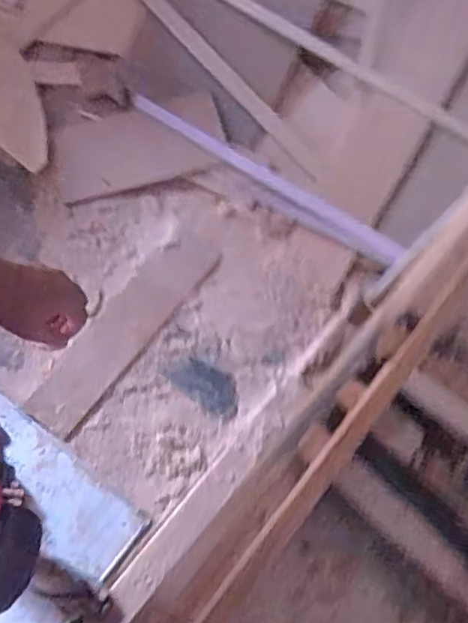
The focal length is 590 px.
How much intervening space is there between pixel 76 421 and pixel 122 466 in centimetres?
15.3

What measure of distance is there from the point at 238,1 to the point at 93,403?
3.611 feet

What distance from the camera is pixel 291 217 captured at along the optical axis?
157.4cm

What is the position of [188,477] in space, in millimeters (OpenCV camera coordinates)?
(-106, 393, 1345)

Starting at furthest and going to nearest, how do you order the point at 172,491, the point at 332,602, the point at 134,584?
the point at 172,491
the point at 134,584
the point at 332,602

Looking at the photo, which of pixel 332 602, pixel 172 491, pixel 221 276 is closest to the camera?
pixel 332 602

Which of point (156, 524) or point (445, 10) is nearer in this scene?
point (156, 524)

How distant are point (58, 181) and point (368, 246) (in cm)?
79.2

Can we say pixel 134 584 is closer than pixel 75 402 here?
Yes

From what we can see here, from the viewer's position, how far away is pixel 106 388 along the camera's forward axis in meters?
1.399

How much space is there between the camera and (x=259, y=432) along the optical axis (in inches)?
54.80

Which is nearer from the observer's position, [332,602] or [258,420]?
[332,602]

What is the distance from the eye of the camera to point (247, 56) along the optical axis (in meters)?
1.694

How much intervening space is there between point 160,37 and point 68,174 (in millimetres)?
452

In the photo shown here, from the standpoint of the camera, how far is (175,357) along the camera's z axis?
1.458 metres

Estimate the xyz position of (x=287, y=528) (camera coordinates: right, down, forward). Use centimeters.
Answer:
(5.4, 22.3, 59.6)

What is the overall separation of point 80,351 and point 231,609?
37.45 inches

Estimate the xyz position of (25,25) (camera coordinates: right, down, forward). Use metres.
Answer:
(-0.590, -0.784, 1.699)

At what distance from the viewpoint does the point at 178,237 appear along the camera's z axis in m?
1.549

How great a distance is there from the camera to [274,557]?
0.584 metres

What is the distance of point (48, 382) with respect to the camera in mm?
1367

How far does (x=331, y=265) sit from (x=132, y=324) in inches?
19.96

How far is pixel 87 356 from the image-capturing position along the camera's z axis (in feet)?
4.658
